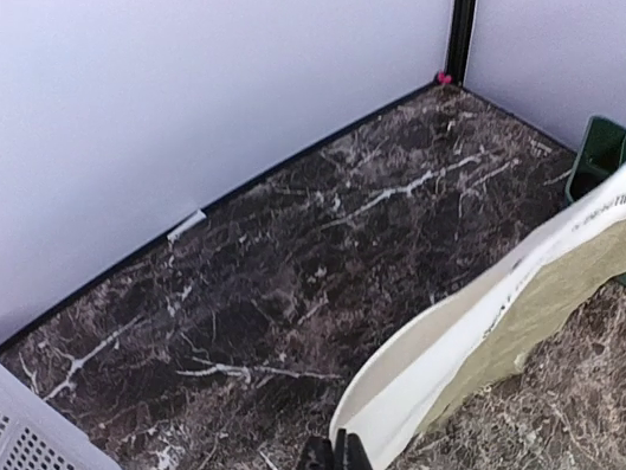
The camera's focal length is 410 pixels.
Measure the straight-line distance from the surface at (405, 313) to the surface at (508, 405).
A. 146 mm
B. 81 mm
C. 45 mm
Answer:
A
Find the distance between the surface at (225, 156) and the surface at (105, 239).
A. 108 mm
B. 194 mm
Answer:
B
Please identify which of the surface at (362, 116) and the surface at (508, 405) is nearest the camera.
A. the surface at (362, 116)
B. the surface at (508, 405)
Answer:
B
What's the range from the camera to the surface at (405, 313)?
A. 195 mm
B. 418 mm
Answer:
B
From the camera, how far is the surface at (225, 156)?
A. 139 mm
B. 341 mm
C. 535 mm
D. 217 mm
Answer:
C
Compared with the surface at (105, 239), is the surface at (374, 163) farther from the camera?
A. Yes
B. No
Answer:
A
